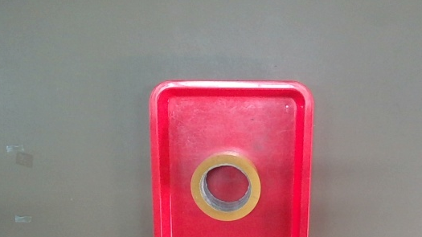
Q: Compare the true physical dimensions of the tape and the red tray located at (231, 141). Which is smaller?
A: the tape
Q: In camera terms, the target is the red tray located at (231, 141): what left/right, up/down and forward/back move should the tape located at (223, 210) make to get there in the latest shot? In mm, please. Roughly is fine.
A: 14 mm right, 117 mm up, 26 mm forward
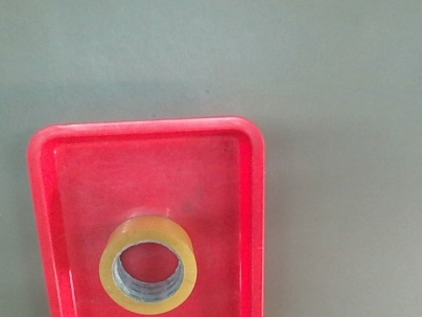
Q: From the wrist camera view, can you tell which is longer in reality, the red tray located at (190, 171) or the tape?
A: the red tray
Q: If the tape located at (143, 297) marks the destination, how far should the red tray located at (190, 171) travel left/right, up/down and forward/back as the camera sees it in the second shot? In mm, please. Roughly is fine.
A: 57 mm left, 152 mm down, 3 mm forward
